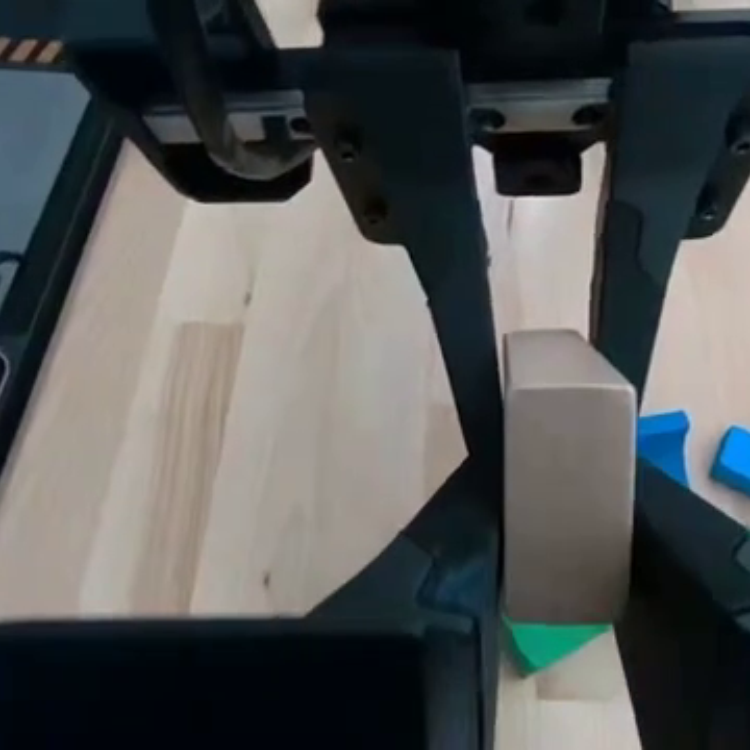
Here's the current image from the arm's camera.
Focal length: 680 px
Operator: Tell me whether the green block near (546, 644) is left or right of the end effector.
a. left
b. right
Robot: b.
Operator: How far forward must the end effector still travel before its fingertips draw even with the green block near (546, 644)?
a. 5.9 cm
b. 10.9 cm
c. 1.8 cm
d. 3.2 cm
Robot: b.
